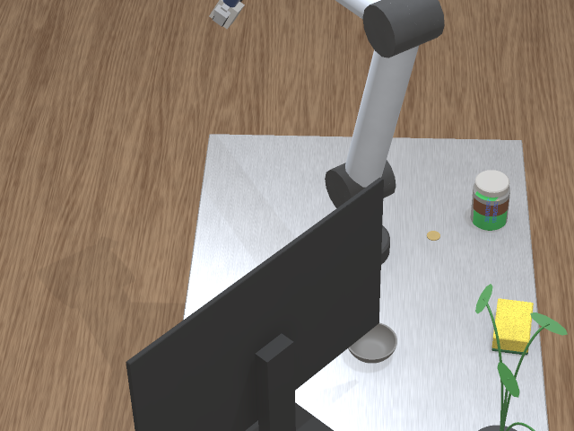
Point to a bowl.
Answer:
[375, 345]

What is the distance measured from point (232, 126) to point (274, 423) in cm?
180.4

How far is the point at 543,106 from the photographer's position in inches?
159.67

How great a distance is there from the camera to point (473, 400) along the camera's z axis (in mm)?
2505

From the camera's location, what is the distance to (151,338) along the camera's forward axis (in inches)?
136.50

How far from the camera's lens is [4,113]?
4.08 meters

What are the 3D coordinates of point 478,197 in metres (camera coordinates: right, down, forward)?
(0.346, -0.033, 2.755)

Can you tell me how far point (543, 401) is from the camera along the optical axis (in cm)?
250.1

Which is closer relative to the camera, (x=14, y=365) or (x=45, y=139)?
(x=14, y=365)

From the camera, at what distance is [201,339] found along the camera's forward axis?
2093 mm

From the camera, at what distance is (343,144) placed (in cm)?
299.2

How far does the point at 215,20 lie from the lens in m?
2.83

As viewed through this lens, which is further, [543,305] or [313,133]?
[313,133]

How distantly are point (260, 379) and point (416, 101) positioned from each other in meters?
1.96

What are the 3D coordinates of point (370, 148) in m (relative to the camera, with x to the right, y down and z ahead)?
(0.139, -0.111, 2.527)

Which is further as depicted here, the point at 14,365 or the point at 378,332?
the point at 14,365

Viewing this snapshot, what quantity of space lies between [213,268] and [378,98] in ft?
1.67

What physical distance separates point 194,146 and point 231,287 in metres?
1.90
